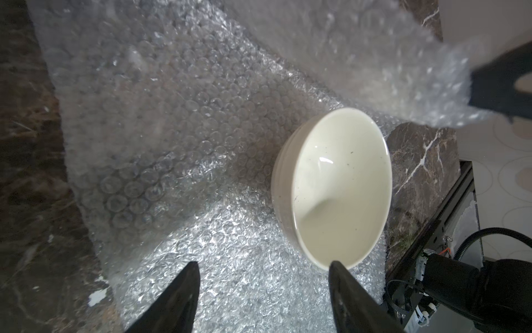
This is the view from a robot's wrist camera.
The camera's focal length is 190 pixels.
**does the gripper need to shift left to line up with the plain cream bowl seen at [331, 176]
Yes or no?**
no

**Would the hand remain short of the plain cream bowl following a 15 cm forward move along its axis? Yes or no?**
no

